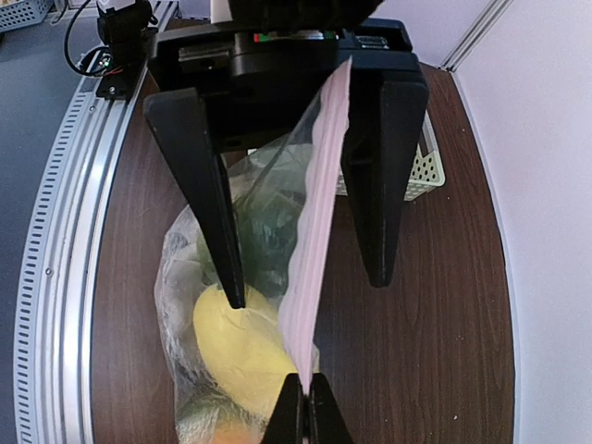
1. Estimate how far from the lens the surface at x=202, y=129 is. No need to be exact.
9 centimeters
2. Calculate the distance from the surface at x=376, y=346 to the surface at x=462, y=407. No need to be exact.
21 centimeters
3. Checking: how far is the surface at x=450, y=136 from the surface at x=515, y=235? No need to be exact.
25 centimeters
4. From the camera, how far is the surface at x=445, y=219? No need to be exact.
52 centimeters
